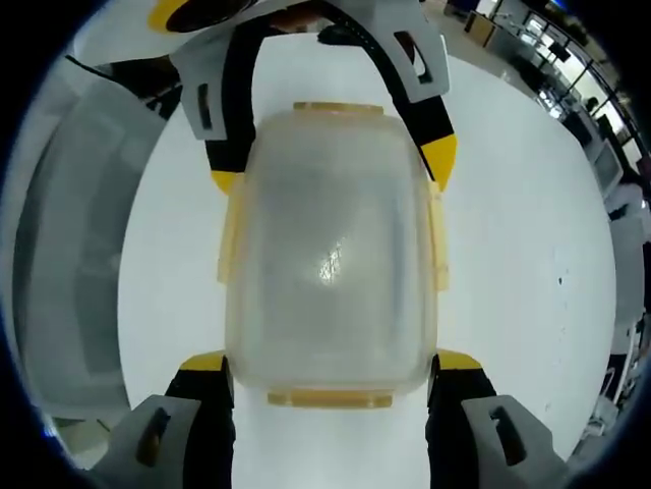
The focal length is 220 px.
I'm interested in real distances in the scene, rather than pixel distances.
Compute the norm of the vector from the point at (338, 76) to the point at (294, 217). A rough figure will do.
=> Estimated: 23 centimeters.
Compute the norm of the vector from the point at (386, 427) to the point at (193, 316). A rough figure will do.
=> Estimated: 20 centimeters.
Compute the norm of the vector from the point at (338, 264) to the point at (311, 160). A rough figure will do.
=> Estimated: 8 centimeters.
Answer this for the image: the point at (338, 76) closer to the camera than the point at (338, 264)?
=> No
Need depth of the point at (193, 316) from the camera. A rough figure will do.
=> I'd say 16 centimeters.
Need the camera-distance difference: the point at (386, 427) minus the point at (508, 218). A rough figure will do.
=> I'd say -5 centimeters.
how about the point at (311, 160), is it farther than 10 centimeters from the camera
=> Yes
